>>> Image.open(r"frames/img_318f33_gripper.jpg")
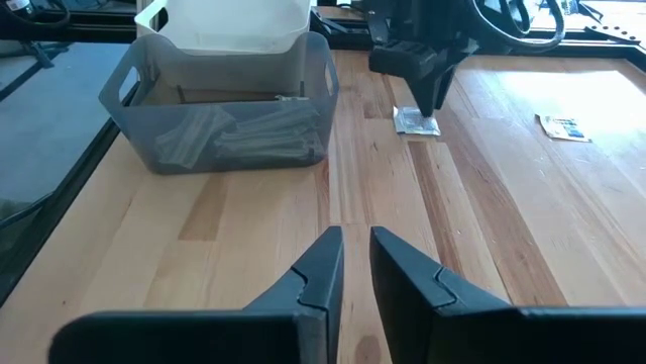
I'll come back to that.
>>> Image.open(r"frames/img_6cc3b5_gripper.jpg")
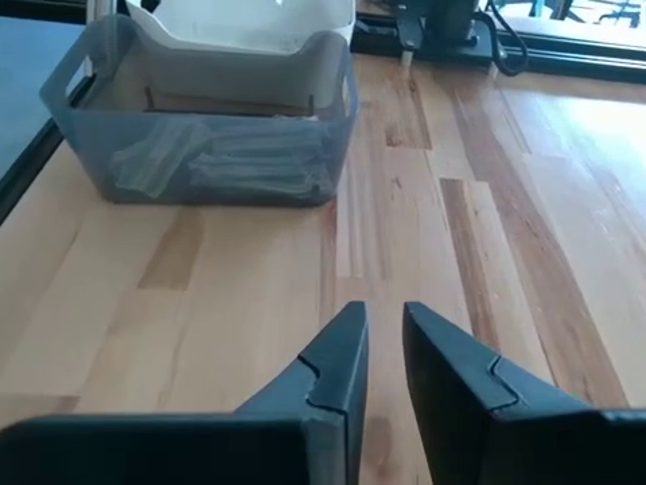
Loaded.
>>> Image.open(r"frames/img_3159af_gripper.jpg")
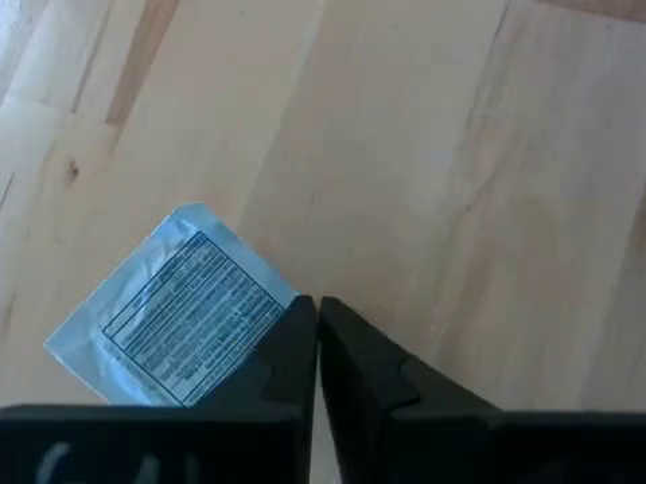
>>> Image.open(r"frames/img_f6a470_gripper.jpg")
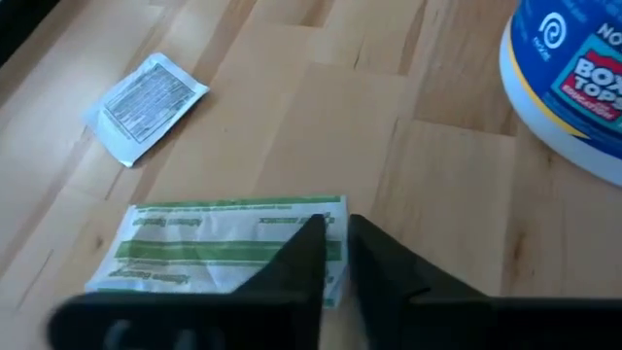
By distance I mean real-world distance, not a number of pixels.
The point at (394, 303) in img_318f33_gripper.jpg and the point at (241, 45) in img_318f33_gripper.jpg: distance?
Roughly 47.8 centimeters.
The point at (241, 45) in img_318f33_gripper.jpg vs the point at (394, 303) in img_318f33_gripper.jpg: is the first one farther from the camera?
yes
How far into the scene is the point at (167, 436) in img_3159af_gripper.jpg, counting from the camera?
Close to 3.4 centimeters.
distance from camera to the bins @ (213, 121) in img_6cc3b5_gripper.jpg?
Depth: 27.9 centimeters.
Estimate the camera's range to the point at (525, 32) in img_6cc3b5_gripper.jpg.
It's about 54.5 centimeters away.
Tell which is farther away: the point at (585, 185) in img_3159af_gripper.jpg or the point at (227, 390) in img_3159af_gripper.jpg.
The point at (585, 185) in img_3159af_gripper.jpg is the farther one.
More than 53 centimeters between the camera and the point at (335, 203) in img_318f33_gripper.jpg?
no
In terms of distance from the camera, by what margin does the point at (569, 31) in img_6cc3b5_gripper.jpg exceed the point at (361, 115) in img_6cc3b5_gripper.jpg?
Roughly 14.1 centimeters.
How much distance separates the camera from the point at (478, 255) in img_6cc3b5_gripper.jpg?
Estimated at 31.4 centimeters.
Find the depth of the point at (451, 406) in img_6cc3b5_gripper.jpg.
About 7.1 centimeters.
